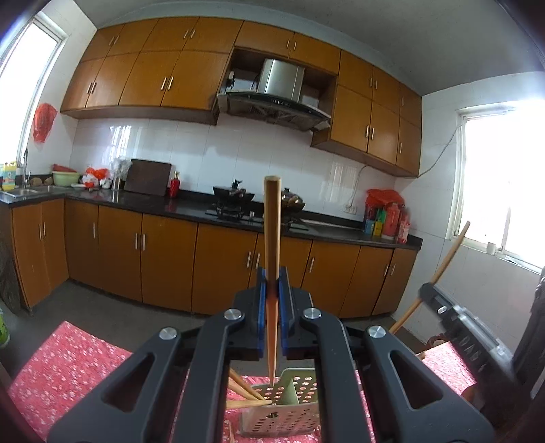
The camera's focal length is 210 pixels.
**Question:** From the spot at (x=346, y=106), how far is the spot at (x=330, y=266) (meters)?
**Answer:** 1.31 m

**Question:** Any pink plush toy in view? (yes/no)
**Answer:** no

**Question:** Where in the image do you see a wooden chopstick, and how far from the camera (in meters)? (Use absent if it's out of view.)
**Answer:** (x=273, y=239), 0.10 m

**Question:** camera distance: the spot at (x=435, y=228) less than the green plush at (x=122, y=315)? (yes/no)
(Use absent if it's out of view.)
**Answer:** absent

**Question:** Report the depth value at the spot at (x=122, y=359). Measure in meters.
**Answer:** 0.27 m

